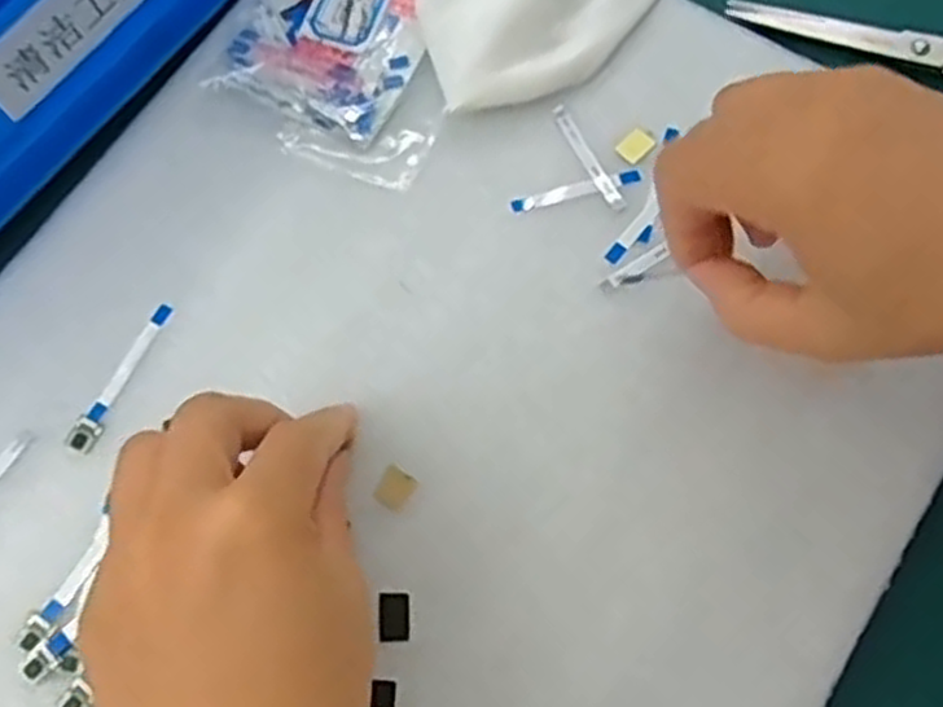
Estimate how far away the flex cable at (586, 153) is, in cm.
35.8
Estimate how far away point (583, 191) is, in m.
0.353
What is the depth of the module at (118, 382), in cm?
33.6
